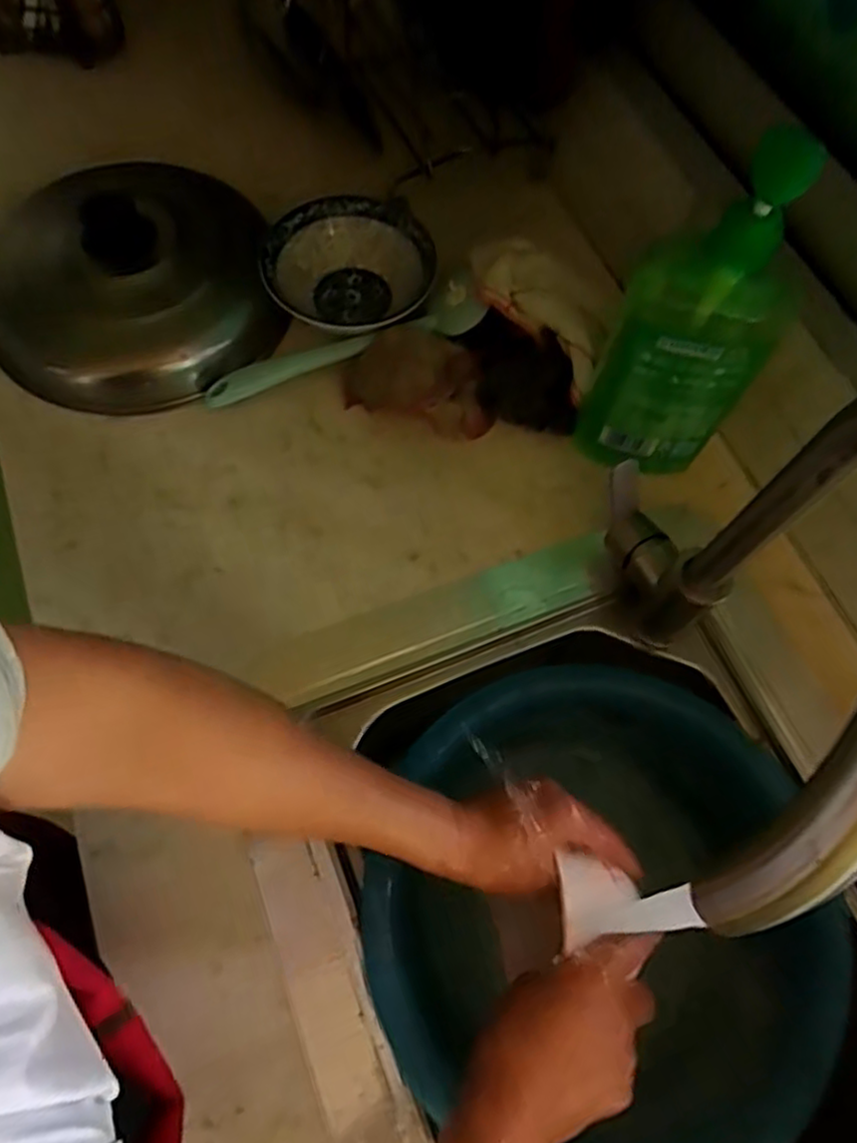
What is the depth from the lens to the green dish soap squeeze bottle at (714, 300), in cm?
46.9
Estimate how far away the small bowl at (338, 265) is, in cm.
60.5
